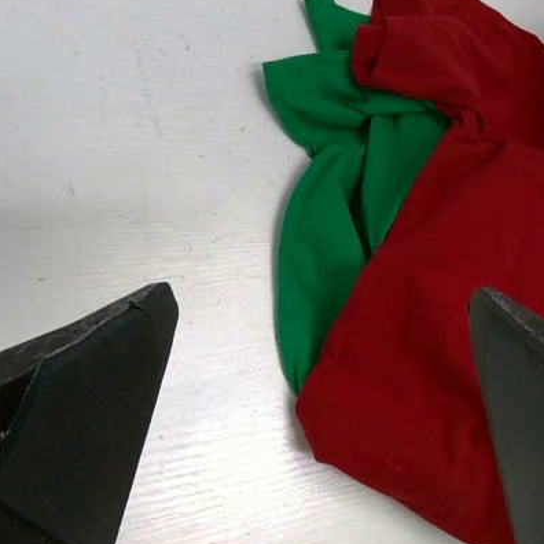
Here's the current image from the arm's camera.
Operator: Which side of the fingers is the red cloth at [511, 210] on, and how far over (meters)? Digits only. Use signs: + is right.
Robot: 0.117
Operator: Report the distance the red cloth lies ahead of the fingertips along the gripper's heading. [meters] Digits only.
Robot: 0.155
